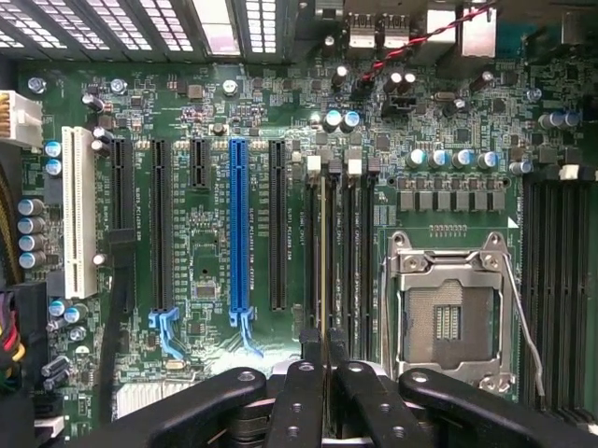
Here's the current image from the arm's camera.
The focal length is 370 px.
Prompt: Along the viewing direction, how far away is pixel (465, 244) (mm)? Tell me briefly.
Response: The camera is 207 mm from pixel (465, 244).

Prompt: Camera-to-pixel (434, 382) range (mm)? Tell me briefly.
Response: 98 mm.

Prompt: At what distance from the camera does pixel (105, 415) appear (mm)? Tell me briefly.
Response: About 196 mm from the camera.

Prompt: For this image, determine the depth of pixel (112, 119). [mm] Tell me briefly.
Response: Roughly 194 mm from the viewpoint.

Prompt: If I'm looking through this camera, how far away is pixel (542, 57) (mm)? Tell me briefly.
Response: The depth is 199 mm.

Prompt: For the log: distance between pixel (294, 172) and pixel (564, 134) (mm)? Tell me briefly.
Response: Estimated: 158 mm.

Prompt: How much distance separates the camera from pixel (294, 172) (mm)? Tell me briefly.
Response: Roughly 200 mm.

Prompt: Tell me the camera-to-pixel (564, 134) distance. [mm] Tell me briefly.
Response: Looks like 210 mm.

